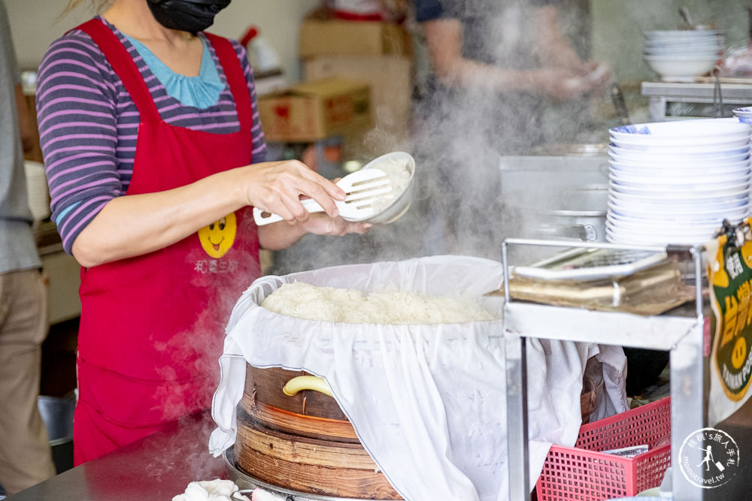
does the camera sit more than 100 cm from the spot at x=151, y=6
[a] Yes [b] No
a
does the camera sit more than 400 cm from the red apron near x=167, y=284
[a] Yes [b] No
b
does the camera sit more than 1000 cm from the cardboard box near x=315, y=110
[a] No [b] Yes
a
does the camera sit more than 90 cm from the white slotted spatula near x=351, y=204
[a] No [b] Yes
b
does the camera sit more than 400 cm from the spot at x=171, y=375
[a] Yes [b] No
b
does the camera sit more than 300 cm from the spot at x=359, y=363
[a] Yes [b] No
b
